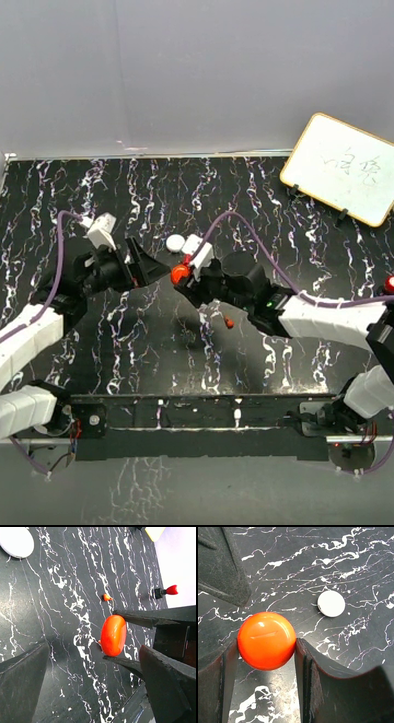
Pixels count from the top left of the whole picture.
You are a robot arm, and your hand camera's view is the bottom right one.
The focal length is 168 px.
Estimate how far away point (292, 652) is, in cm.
13.8
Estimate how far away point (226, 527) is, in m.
0.083
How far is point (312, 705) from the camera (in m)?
0.091
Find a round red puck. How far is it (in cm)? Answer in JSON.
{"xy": [266, 641], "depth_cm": 13.1}
